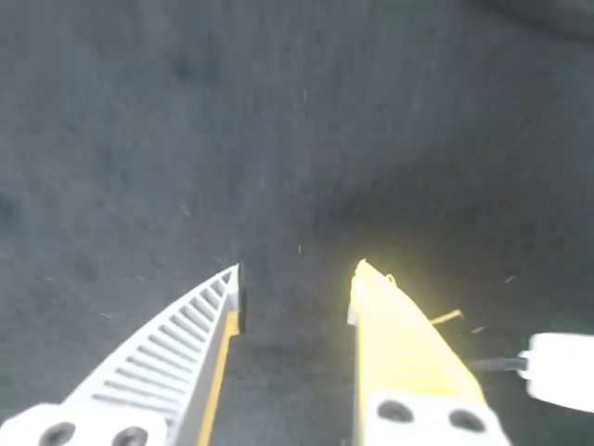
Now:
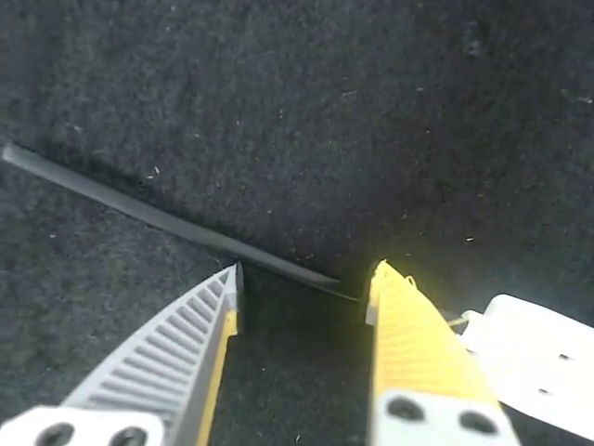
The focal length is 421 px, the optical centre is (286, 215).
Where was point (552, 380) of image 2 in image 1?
[585, 377]
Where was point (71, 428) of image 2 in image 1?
on the gripper
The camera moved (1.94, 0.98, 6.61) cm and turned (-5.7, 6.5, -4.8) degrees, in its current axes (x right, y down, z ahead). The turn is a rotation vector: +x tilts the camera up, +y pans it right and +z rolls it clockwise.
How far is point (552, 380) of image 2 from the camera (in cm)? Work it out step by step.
Match in image 1: (585, 377)
Lens distortion: small
Without the rotation = (585, 377) rotated by (5.7, -6.5, 4.8) degrees = (499, 342)
Shift in x = 499 - 552 = -53 px
Pixels from centre = 499 - 286 = 213 px
Depth = (focal length * move right - pixels from centre * move ahead) / shift = (421 * 1.94 - 213 * 6.61) / (-53) = (816.74 - 1407.93) / (-53) = -591.19 / (-53) = 11.2 cm
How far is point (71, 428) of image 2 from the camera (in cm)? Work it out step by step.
Match in image 1: it moves with the camera, so can't triangulate
Depth by eye: about 6.8 cm
